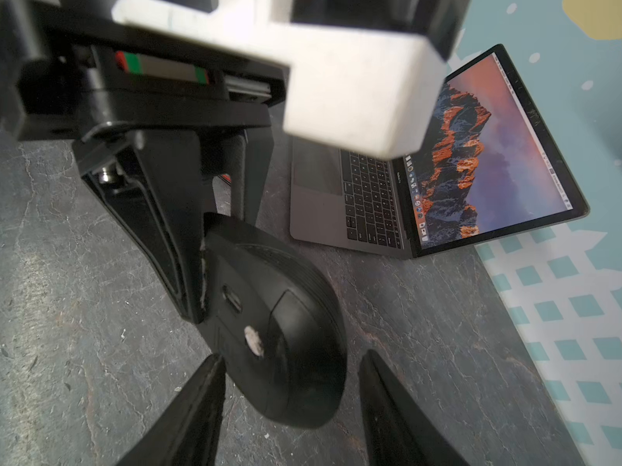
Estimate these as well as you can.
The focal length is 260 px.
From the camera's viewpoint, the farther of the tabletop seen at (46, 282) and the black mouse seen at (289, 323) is the tabletop.
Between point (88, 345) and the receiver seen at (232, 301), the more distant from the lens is point (88, 345).
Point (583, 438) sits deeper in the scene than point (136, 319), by 22.9 cm.
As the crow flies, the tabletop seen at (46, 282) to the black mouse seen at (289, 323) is 29.9 cm.
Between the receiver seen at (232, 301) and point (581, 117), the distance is 59.4 cm.
